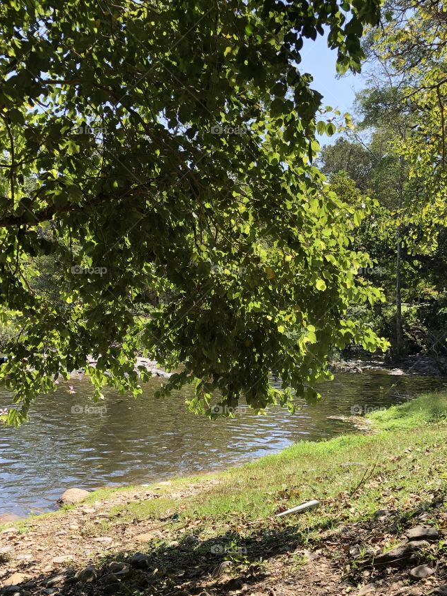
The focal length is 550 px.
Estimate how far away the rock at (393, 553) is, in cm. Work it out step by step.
Edges: (373, 561), (415, 549)
Actual size ≈ 37.5 cm
Size in the image = sqrt((415 - 373)^2 + (561 - 549)^2) = 44 px
Distance = focal length * actual size / size in the image = 550 * 37.5 / 44 = 468.8 cm
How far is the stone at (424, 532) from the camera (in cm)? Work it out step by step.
Edges: (405, 534), (438, 534)
Actual size ≈ 29.7 cm
Size in the image = 438 - 405 = 33 px
Distance = focal length * actual size / size in the image = 550 * 29.7 / 33 = 495.0 cm
